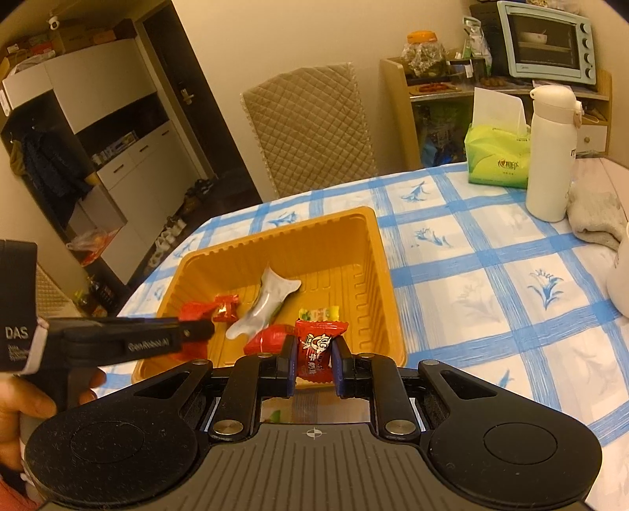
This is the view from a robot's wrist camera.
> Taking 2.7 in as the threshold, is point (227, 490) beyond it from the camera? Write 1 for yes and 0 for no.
0
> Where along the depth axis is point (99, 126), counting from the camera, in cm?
Approximately 171.2 cm
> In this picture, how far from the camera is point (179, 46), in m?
Approximately 2.096 m
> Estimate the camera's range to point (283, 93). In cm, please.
Approximately 93.6 cm
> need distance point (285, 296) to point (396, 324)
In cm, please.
Approximately 16.6 cm
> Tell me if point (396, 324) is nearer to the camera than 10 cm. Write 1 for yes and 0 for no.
0
